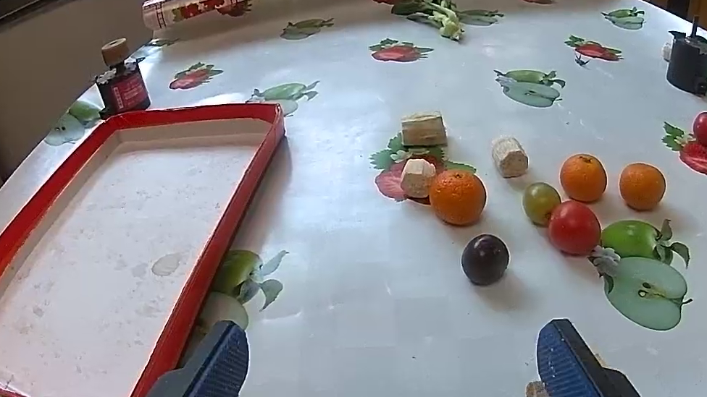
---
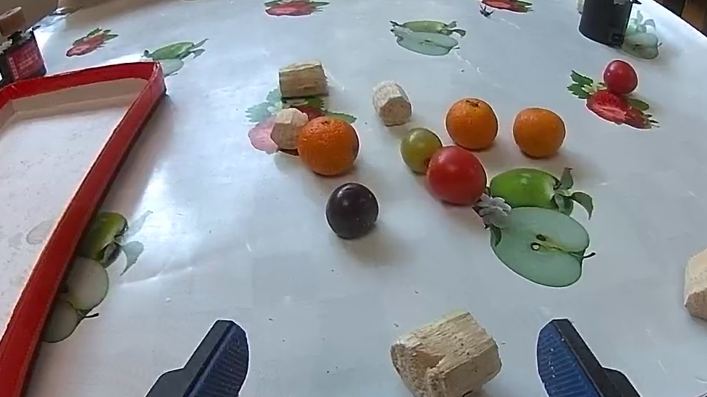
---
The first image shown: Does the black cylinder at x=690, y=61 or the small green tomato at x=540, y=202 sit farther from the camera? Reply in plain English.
I'd go with the black cylinder.
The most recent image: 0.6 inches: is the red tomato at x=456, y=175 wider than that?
Yes
